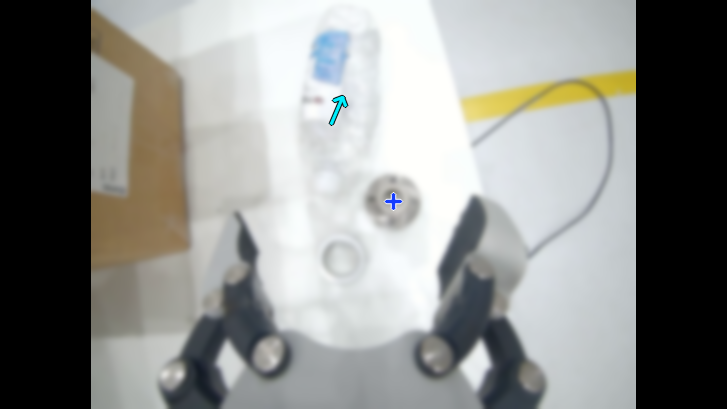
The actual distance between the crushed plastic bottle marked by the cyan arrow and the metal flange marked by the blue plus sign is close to 0.12 m.
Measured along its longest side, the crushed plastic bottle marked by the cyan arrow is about 0.16 m.
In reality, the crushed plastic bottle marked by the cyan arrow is 0.07 m wide.
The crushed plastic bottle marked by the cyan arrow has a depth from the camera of 0.21 m.
